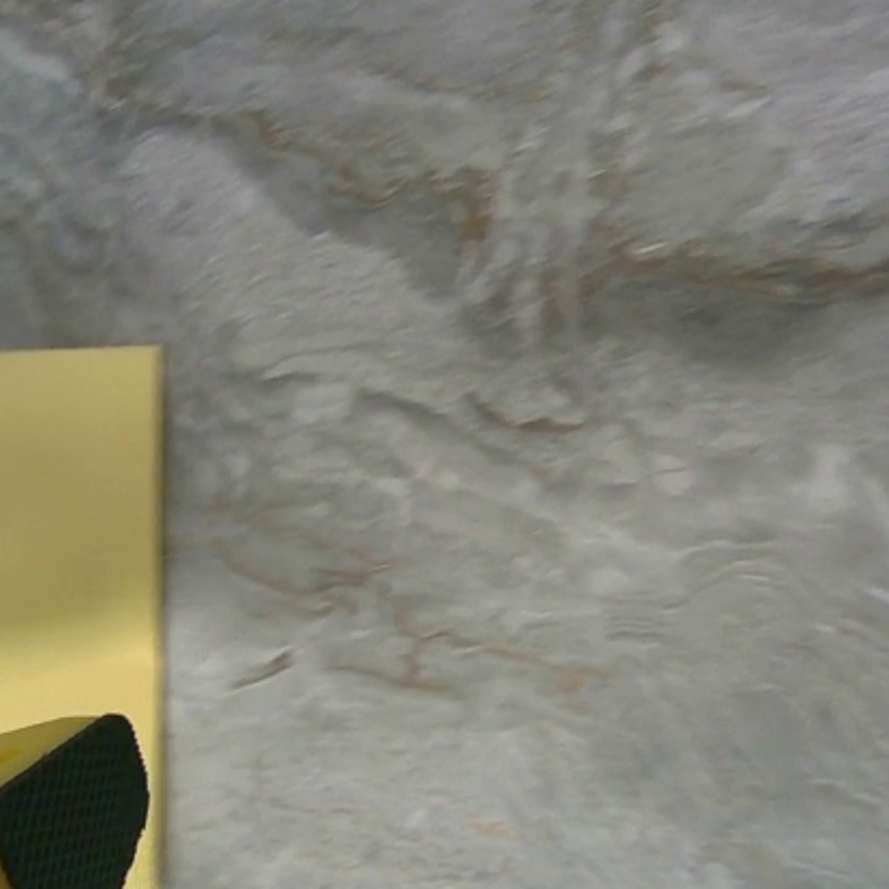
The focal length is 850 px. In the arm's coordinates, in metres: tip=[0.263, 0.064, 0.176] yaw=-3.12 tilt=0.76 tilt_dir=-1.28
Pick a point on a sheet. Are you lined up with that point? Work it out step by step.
Sheet: pixel (16, 559)
Where the gripper would land if lowered vertically: (689, 701)
Error right in the image ≈ -0.231 m
Error up in the image ≈ 0.051 m
Image right, in the arm's axes = (cos(yaw), sin(yaw)) = (cos(-3.12), sin(-3.12)) = (-1.000, -0.022)
Image up, in the arm's axes = (-sin(yaw), cos(yaw)) = (0.022, -1.000)
Move = error right × image right + error up × image up = -0.231 × (-1.000, -0.022) + 0.051 × (0.022, -1.000) = (0.232, -0.046) m
Target = tip + move = (0.263, 0.064) + (0.232, -0.046) = (0.495, 0.018) m
Distance to move = √(0.232² + (-0.046)²) = 0.237 m
Lined up (within 0.02 m)? 0.237 ≥ 0.02, so no
